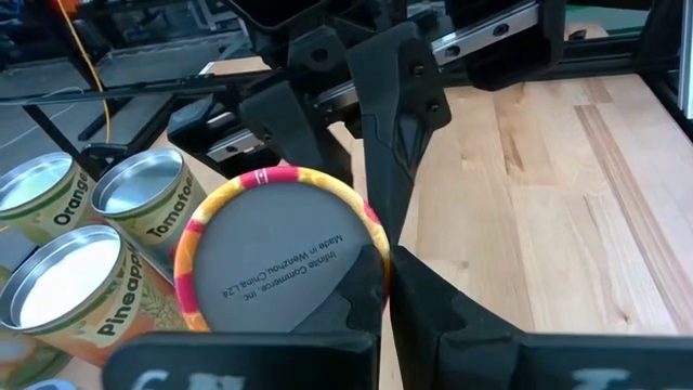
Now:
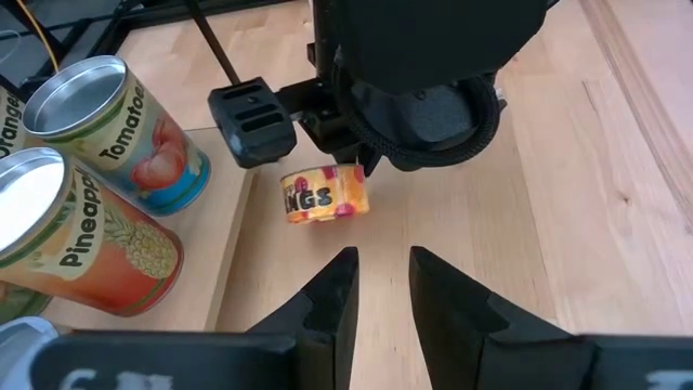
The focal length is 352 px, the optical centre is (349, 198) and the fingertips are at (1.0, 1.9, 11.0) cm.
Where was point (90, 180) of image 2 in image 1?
[137, 257]
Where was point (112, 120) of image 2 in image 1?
[163, 205]
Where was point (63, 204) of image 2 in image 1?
[113, 279]
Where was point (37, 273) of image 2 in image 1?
[76, 339]
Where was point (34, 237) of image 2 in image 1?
[84, 308]
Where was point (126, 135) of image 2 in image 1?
[171, 218]
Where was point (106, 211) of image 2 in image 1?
[144, 286]
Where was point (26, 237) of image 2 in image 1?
[78, 308]
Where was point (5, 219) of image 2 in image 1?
[63, 287]
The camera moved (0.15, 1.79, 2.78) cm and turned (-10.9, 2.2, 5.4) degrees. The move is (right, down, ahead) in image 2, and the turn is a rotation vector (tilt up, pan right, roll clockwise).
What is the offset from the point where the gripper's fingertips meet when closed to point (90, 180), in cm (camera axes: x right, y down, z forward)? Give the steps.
Match in image 1: (137, 257)
Lens distortion: small
Corrected for the turn = (137, 257) rotated by (10.9, -2.2, -5.4) degrees = (126, 211)
Shift in x = 126 - 90 = 36 px
Pixels from centre = 126 - 349 = -223 px
Depth = (focal length * move right - pixels from centre * move ahead) / shift = (352 * 0.15 - (-223) * 2.78) / 36 = (52.8 - (-619.94)) / 36 = 672.74 / 36 = 18.7 cm
Right of the camera ~ -14.0 cm
Down from the camera ~ -1.0 cm
Offset = (right, down, depth) - fingertips = (-14.0, -1.0, 18.7) - (1.0, 1.9, 11.0) = (-15.0, -2.9, 7.7) cm
Would closing now pinch that exact spot? no
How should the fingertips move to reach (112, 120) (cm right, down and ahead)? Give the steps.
Match in image 1: (163, 205)
Lens distortion: small
Corrected for the turn = (163, 205) rotated by (10.9, -2.2, -5.4) degrees = (142, 156)
Shift in y = 156 - 120 = 36 px
Pixels from centre = 156 - 198 = -42 px
Depth = (focal length * move down - pixels from centre * move ahead) / shift = (352 * 1.79 - (-42) * 2.78) / 36 = (630.08 - (-116.76)) / 36 = 746.84 / 36 = 20.7 cm
Right of the camera ~ -14.1 cm
Down from the camera ~ -4.7 cm
Offset = (right, down, depth) - fingertips = (-14.1, -4.7, 20.7) - (1.0, 1.9, 11.0) = (-15.1, -6.6, 9.7) cm
Would closing now pinch that exact spot? no
